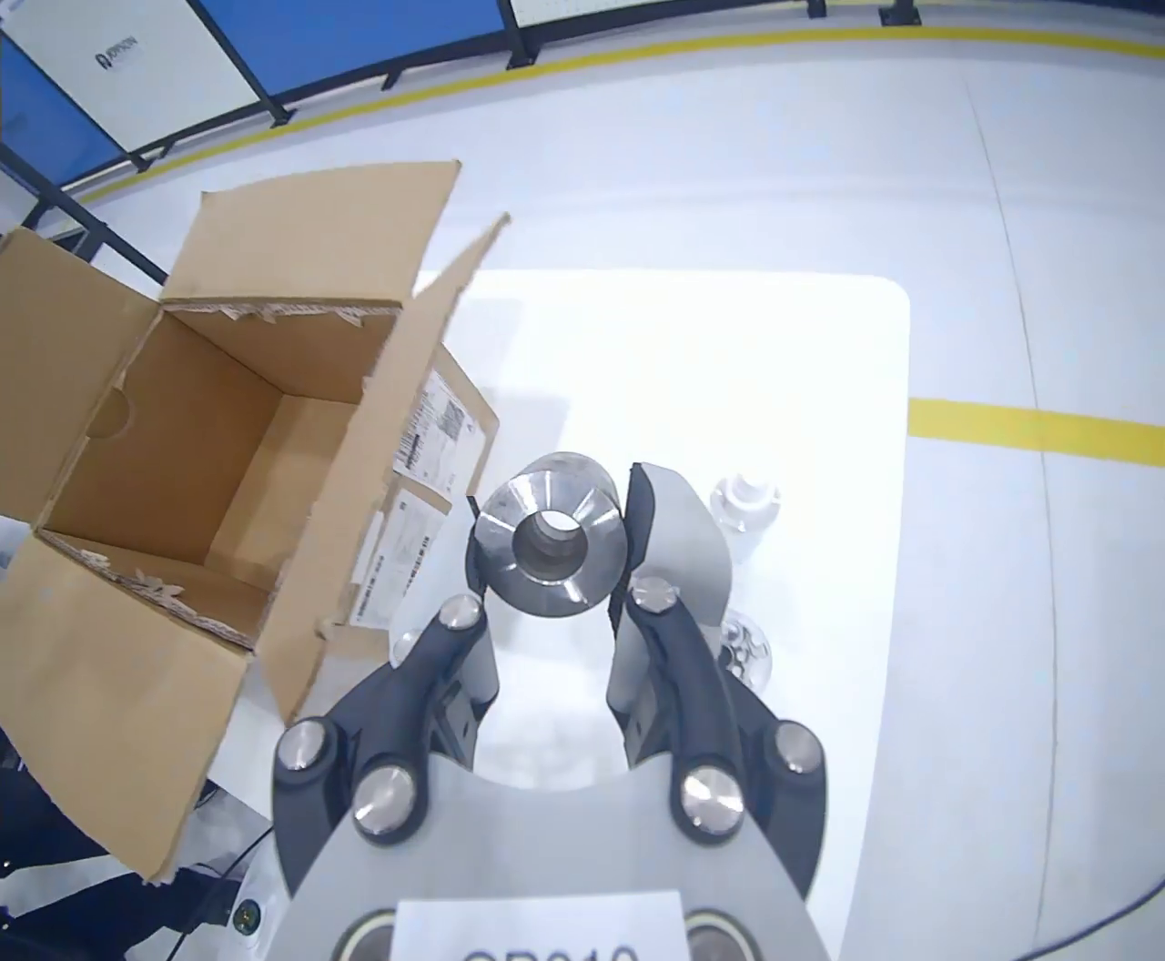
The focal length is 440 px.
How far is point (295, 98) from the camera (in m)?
2.228
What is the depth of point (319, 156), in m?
2.023
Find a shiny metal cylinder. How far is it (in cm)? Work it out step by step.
Position in the image: (552, 539)
Opposite edges: (481, 552), (621, 521)
Span in pixels = √((621 - 481)² + (552 - 521)²) = 143 px
Physical span ≈ 3.7 cm
Distance from the camera = focal length · physical span / span in pixels = 440 · 3.7 / 143 = 11.4 cm
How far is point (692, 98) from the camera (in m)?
1.532
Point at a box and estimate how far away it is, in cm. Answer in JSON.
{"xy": [204, 451], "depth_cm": 47.0}
